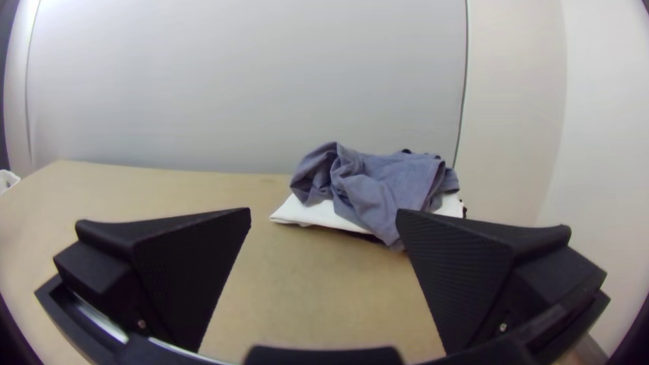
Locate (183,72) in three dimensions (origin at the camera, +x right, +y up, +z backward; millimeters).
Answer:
(-366, 272, -476)

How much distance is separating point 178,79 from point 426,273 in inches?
25.62

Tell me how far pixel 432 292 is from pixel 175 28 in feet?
2.311

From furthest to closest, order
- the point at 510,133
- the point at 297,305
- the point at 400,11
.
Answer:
the point at 510,133 > the point at 400,11 > the point at 297,305

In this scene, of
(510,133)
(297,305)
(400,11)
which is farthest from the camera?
(510,133)

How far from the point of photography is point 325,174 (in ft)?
1.104

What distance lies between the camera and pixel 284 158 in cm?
61.0

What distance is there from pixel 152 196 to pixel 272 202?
260 mm

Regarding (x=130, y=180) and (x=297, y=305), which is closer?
(x=297, y=305)

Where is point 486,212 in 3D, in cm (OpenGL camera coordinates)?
(64.1, -13.9, -77.1)

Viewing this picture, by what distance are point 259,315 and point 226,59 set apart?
551mm

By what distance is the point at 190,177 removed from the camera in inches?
19.69

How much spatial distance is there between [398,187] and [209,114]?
0.490 meters

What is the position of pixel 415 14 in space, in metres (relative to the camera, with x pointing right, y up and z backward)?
(0.265, 0.474, -0.509)

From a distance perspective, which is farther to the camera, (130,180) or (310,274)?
(130,180)

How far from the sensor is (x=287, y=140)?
23.39 inches

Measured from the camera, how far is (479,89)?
0.617m

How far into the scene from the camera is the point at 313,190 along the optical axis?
0.339 m

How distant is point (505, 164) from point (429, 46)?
1.554 ft

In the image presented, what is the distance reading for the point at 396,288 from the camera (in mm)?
253

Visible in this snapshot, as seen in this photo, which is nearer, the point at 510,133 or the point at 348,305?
the point at 348,305

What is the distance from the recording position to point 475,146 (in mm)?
710

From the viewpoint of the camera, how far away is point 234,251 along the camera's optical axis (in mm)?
91
